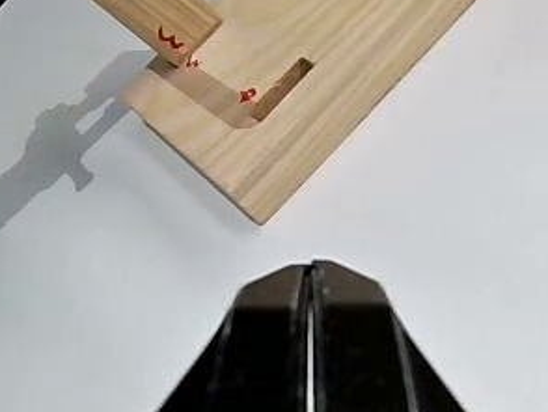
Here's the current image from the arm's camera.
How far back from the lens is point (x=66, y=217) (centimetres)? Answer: around 33.1 cm
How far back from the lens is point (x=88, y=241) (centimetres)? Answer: around 30.5 cm
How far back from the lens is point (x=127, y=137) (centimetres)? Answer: around 34.4 cm
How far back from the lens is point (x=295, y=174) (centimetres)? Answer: around 23.8 cm
